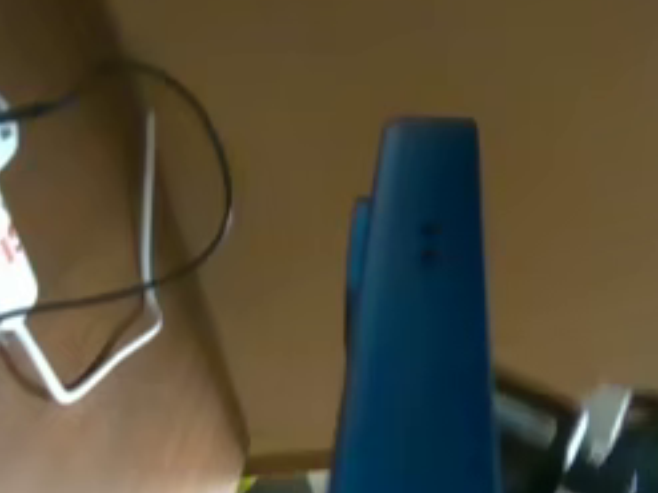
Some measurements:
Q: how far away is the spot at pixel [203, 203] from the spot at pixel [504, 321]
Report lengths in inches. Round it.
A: 14 in
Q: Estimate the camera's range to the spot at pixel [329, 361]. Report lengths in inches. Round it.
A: 41 in
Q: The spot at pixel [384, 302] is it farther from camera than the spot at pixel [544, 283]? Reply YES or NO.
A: NO
